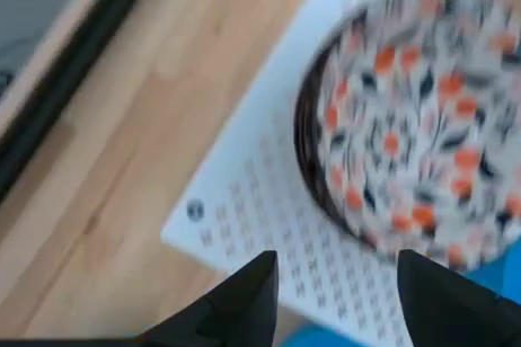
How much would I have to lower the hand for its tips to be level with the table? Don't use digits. two hundred forty-seven millimetres
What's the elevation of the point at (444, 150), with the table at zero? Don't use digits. one hundred eighty-nine millimetres
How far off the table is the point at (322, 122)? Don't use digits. two hundred millimetres
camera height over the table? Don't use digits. three hundred fifty millimetres
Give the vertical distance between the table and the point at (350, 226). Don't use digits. one hundred ninety-five millimetres
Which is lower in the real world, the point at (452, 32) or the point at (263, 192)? the point at (263, 192)
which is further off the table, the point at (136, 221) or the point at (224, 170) the point at (224, 170)
